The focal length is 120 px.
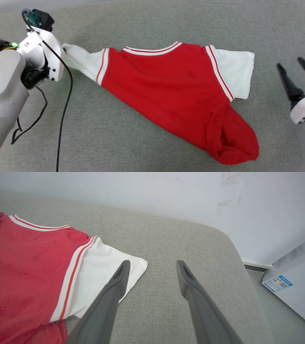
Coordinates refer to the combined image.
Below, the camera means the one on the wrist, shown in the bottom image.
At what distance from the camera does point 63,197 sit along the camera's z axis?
1.692 ft

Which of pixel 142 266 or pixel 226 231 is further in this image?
pixel 226 231

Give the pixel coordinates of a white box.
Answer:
(286, 291)

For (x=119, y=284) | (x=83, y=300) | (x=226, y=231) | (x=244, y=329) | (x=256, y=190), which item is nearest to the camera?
(x=119, y=284)

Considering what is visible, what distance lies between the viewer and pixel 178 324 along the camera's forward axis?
0.609ft

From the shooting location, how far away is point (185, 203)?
483 millimetres

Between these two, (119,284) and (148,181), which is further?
(148,181)

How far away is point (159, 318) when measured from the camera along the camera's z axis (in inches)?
7.37

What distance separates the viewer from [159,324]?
182 millimetres

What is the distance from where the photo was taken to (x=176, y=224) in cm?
36.3

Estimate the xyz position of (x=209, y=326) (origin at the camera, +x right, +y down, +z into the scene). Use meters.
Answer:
(0.030, 0.037, 0.060)

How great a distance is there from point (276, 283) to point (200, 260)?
73.6 centimetres

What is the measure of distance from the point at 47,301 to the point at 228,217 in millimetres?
636

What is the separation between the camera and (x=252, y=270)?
79.1 centimetres

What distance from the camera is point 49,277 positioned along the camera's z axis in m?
0.170

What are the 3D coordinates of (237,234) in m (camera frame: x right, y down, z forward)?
(0.424, -0.110, 0.566)

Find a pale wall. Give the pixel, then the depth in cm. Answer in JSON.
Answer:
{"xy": [142, 191], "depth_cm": 46.6}

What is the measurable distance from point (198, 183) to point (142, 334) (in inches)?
19.49
